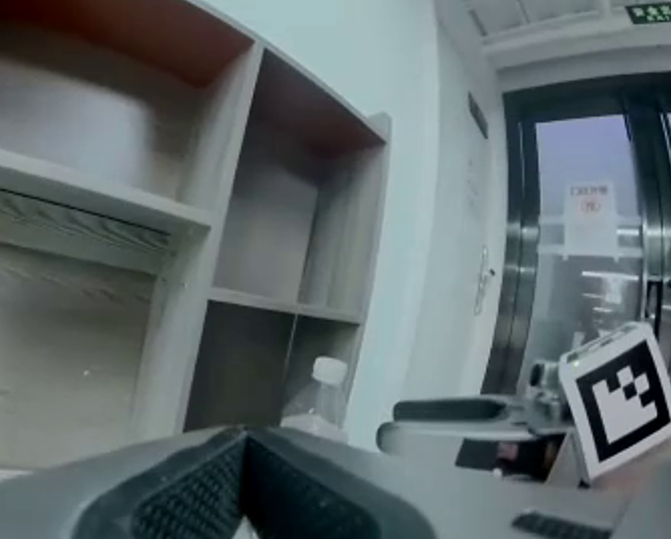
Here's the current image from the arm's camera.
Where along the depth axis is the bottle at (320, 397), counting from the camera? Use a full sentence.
Relative to the camera, the bottle at (320, 397) sits at a depth of 0.283 m.
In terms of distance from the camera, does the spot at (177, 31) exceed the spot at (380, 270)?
nope
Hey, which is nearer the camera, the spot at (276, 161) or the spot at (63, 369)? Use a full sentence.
Comparing the spot at (276, 161) with the spot at (63, 369), the nearer to the camera is the spot at (63, 369).
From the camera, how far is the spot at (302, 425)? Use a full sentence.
From the lens, the spot at (302, 425) is about 0.270 m away.
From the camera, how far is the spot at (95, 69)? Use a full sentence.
The camera sees the spot at (95, 69) at a depth of 0.245 m.
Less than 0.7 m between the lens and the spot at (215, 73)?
yep
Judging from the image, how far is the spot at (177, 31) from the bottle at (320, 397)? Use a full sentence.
Taking depth into account, the spot at (177, 31) and the bottle at (320, 397) are 0.409 m apart.
